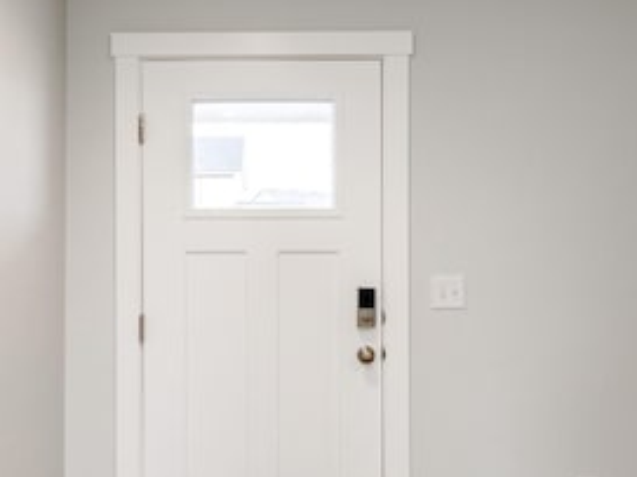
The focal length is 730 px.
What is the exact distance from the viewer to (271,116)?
2.73 metres

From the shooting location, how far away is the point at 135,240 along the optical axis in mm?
2670

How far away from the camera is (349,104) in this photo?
274 centimetres

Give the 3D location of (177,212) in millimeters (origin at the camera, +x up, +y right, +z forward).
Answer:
(96, -531, 2693)

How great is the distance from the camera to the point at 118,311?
266 centimetres

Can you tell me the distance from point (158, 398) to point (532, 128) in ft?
5.61

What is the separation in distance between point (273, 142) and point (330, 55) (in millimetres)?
379

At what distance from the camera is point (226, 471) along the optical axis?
105 inches

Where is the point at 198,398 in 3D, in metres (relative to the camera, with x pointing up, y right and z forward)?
(-0.60, -0.45, 2.68)

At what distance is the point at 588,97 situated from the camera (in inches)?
111

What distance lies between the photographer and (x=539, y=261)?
2.78 m

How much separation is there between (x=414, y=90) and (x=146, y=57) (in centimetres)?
100

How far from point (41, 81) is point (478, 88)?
1560mm

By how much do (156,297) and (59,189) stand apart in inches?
20.7

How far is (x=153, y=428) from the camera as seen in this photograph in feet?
8.76

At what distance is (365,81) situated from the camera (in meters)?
2.75

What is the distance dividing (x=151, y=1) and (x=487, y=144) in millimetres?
1355

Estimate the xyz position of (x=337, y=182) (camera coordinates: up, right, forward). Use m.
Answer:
(0.21, 0.06, 2.73)
